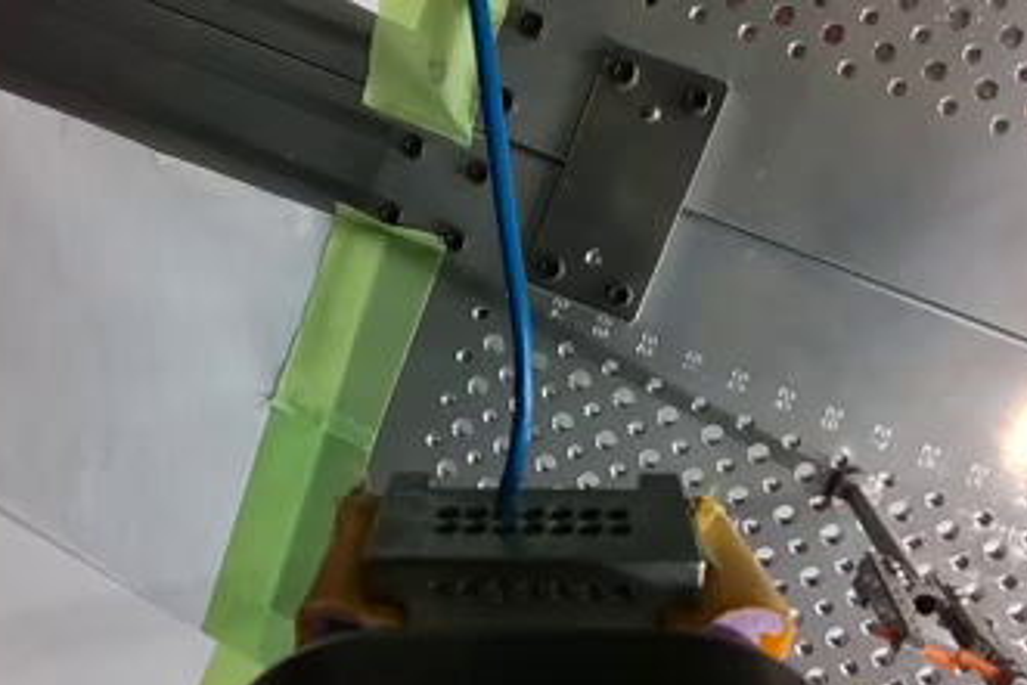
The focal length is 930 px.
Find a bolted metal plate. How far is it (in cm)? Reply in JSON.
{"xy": [625, 187], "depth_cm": 37.6}
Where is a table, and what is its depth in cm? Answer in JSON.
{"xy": [944, 153], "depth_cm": 35.7}
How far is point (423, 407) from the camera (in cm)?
41.1
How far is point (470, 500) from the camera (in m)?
0.128
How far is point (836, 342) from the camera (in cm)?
37.6
